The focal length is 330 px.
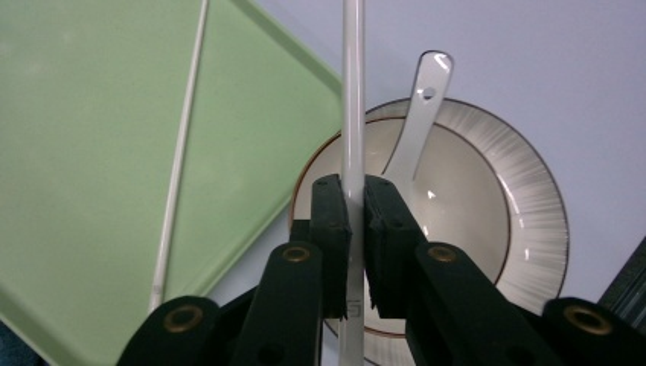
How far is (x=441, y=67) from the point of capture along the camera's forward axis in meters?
0.163

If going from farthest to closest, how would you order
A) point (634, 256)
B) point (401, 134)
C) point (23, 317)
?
point (634, 256) → point (23, 317) → point (401, 134)

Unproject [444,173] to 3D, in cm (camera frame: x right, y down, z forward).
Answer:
(7.4, -0.6, 20.1)

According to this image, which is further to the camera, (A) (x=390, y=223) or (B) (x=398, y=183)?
(B) (x=398, y=183)

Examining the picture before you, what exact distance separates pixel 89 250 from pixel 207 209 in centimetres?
8.5

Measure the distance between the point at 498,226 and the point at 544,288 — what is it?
0.086 meters

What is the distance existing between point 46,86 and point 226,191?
0.152 meters

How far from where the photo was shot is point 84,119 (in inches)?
9.31

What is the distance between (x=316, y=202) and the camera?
8.9 cm

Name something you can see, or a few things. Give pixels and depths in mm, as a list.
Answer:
- bowl [471,229]: 197 mm

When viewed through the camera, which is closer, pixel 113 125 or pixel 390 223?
pixel 390 223

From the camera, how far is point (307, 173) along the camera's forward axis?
17.3 cm

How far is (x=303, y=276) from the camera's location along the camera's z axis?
6.4 centimetres

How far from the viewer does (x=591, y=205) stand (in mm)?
254

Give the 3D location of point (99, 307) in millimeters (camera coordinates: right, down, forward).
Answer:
(-151, 84, 222)

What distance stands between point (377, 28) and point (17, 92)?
270mm

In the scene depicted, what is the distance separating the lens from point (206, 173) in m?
0.237

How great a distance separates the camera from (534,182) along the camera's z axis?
0.228 metres
